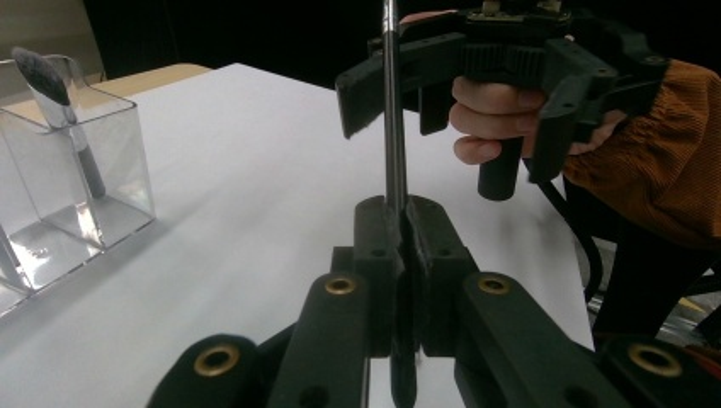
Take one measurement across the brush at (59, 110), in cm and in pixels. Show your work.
True size ≈ 8.5 cm
Opposite edges: (27, 50), (104, 194)
Apparent size = √((104 - 27)² + (194 - 50)²) = 163 px
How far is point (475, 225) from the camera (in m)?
0.325
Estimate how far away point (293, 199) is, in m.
0.312
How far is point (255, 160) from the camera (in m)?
0.352
